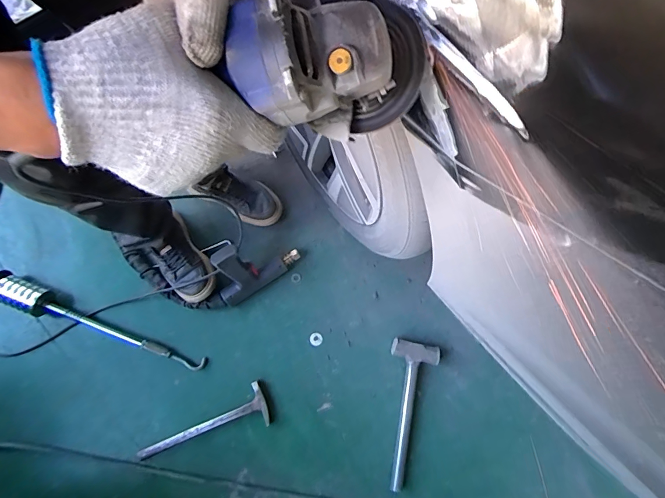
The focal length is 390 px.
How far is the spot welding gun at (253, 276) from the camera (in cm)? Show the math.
Edges: (221, 299), (297, 249)
True size across the view ~ 21.0 cm
Apparent size = sqrt((297 - 221)**2 + (299 - 249)**2) = 91 px
Distance from the camera = focal length * true size / apparent size = 390 * 21.0 / 91 = 90.0 cm
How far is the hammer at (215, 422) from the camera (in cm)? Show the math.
Edges: (140, 460), (261, 386)
True size across the view ~ 31.7 cm
Apparent size = sqrt((261 - 140)**2 + (460 - 386)**2) = 142 px
Distance from the camera = focal length * true size / apparent size = 390 * 31.7 / 142 = 87.1 cm
